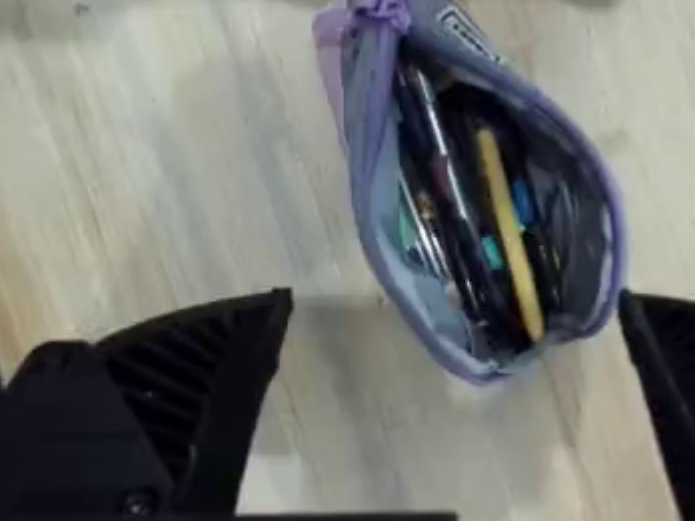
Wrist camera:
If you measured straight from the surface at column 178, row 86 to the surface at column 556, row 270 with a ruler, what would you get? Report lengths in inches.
Best guess: 8.8 inches.

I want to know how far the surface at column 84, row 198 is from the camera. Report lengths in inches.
About 15.9 inches from the camera.

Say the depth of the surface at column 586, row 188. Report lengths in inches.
Approximately 12.6 inches.

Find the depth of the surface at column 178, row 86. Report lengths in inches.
About 15.9 inches.

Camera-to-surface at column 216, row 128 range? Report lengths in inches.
It's 15.9 inches away.

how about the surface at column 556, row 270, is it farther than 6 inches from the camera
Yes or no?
Yes.

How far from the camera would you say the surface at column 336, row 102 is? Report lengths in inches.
The camera is 15.7 inches from the surface at column 336, row 102.

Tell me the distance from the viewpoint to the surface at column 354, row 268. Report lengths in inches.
It's 16.0 inches away.

